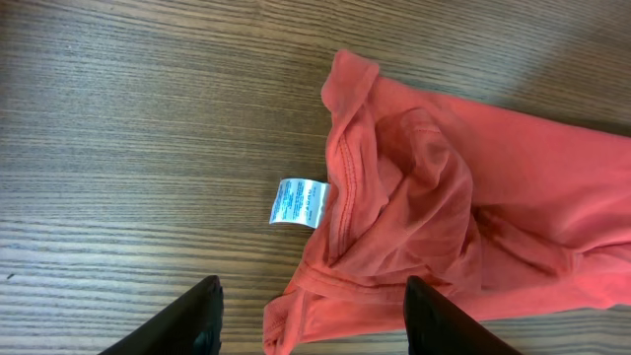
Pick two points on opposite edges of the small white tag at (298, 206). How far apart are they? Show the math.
True size ≈ 2.9 cm
Edges: (295, 222), (304, 180)
Size in the image = √((304 - 295)² + (222 - 180)²) = 43 px
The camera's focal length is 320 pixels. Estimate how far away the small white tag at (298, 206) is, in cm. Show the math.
Depth = focal length × true size / size in the image = 320 × 2.9 / 43 = 21.6 cm
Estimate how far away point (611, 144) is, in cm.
24.7
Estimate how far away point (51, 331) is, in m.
0.213
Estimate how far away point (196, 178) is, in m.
0.207
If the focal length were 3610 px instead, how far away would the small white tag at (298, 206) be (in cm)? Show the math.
Depth = focal length × true size / size in the image = 3610 × 2.9 / 43 = 243.5 cm
